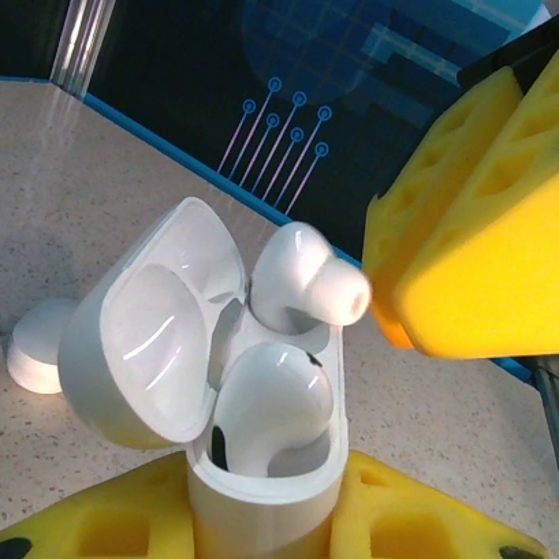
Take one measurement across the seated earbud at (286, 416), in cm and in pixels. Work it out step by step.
Actual span ≈ 1.4 cm
Edge pixels: (220, 395), (324, 429)
Span in pixels = √((324 − 220)² + (429 − 395)²) = 109 px
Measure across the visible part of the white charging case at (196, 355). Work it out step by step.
Actual span ≈ 4.4 cm
Edge pixels: (120, 259), (330, 525)
Span in pixels = √((330 − 120)² + (525 − 259)²) = 339 px
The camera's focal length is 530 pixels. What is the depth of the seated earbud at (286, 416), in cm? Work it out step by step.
Distance from the camera = focal length × actual span / span in pixels = 530 × 1.4 / 109 = 6.8 cm
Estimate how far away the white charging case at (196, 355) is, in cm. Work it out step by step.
Distance from the camera = focal length × actual span / span in pixels = 530 × 4.4 / 339 = 6.9 cm
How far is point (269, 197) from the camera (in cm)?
70.9
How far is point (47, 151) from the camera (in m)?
0.513
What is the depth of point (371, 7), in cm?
59.8
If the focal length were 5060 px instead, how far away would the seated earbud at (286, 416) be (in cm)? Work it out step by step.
Distance from the camera = focal length × actual span / span in pixels = 5060 × 1.4 / 109 = 65.0 cm
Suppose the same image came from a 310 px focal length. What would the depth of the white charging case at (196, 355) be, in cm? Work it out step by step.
Distance from the camera = focal length × actual span / span in pixels = 310 × 4.4 / 339 = 4.0 cm
